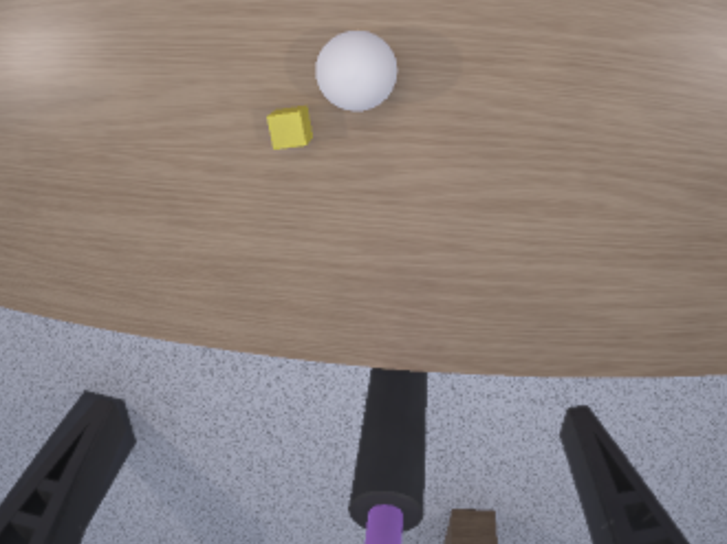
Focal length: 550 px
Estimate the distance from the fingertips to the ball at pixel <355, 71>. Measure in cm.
29.7
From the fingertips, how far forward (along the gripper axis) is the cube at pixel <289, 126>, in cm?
33.0
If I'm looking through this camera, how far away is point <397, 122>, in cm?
43.8
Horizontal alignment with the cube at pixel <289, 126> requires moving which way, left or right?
left
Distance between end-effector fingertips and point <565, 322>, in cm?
43.7
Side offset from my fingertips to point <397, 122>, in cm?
right 2.5
